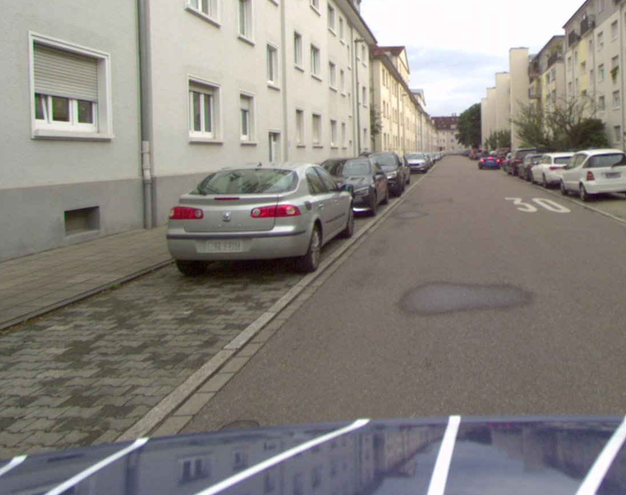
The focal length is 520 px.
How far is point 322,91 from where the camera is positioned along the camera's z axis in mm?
24554

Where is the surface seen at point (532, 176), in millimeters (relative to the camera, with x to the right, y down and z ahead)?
(10089, -3068, 22327)

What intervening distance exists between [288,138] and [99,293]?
13.4 metres

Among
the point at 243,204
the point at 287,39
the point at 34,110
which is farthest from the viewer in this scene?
the point at 287,39

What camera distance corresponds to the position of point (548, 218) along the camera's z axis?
12.0 metres

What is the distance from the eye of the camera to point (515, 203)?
51.4ft

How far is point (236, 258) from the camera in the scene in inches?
255

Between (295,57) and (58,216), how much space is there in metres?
13.1

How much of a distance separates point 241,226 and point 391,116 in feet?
157

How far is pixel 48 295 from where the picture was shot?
738cm

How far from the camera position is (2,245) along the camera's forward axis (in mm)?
8668

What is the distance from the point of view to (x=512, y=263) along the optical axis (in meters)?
7.42

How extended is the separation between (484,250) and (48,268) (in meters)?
6.47

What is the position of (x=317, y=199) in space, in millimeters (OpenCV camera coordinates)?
(125, -699, 7823)

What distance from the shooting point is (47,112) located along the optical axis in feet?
31.9

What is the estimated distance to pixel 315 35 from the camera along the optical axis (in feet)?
75.5

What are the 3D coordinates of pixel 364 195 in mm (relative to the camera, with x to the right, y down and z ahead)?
(1262, -1182, 12335)

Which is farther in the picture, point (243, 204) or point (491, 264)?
point (491, 264)

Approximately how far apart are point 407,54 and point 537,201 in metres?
58.0

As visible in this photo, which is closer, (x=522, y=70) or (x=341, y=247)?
(x=341, y=247)

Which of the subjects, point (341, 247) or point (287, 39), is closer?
point (341, 247)

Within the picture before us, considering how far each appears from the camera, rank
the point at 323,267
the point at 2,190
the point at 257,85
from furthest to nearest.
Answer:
the point at 257,85 → the point at 2,190 → the point at 323,267

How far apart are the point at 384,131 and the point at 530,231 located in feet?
126
